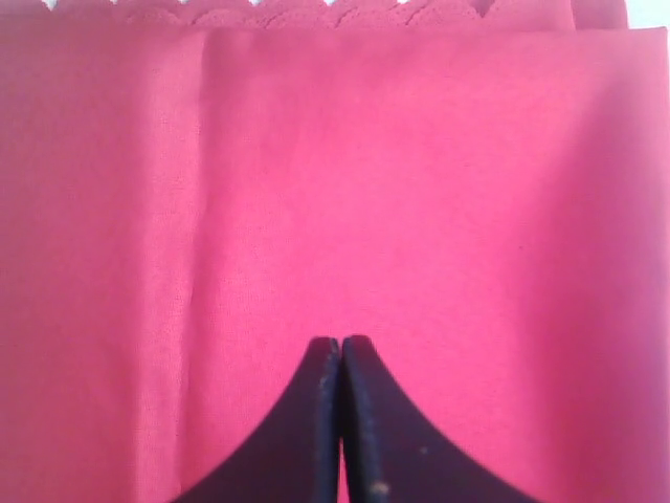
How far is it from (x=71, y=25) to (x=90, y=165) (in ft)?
0.242

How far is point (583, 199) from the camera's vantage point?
23.2cm

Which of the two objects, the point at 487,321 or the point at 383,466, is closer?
the point at 383,466

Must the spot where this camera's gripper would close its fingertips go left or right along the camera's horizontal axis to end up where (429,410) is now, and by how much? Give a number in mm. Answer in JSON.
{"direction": "right", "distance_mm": 40}

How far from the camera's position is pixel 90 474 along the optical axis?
0.234 metres

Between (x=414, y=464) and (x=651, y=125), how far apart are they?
218mm

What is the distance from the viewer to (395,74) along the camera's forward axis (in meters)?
0.246

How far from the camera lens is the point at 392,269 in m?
0.233

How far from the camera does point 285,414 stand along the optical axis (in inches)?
3.30

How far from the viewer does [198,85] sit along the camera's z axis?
0.247 metres

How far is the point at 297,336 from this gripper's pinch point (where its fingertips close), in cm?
11.4

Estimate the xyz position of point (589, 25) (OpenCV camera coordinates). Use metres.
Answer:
(0.119, -0.095, 0.242)

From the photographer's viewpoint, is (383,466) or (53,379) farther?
(53,379)

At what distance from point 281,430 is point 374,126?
0.599 feet

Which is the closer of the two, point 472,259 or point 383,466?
point 383,466

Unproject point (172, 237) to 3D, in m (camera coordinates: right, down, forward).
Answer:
(-0.076, 0.003, 0.244)

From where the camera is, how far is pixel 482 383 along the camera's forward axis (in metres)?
0.223

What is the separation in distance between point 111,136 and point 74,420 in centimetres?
13.3

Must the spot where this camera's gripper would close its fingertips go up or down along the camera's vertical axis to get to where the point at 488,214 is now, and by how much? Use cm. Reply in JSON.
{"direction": "up", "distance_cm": 4.1}

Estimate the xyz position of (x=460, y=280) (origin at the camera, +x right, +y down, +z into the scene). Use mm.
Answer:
(57, 22, 232)

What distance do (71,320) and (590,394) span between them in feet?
0.769

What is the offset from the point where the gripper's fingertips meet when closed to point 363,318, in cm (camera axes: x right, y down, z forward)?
(1.2, 0.5, 11.0)

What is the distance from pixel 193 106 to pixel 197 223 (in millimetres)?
56

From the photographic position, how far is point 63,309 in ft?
0.802

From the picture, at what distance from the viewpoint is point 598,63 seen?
9.35 inches
